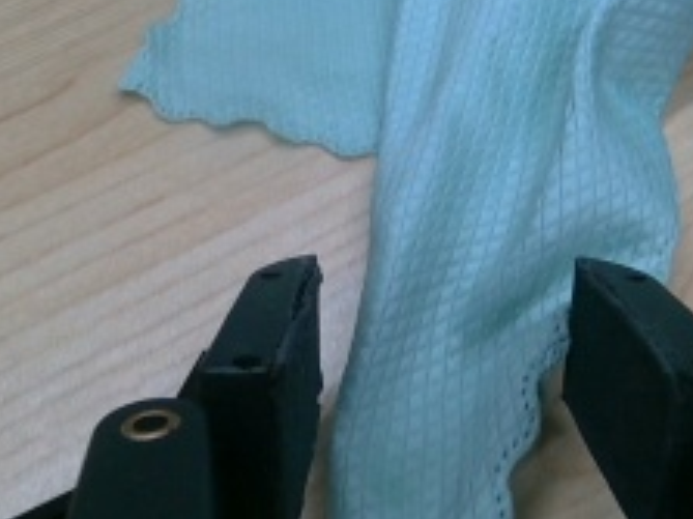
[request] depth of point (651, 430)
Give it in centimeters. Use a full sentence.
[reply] The camera's distance to point (651, 430) comes out to 7.0 centimeters.
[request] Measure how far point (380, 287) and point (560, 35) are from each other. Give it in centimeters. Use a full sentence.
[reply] Taking depth into account, point (380, 287) and point (560, 35) are 5.8 centimeters apart.
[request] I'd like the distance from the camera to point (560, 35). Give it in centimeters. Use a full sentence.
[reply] Point (560, 35) sits 11.7 centimeters from the camera.
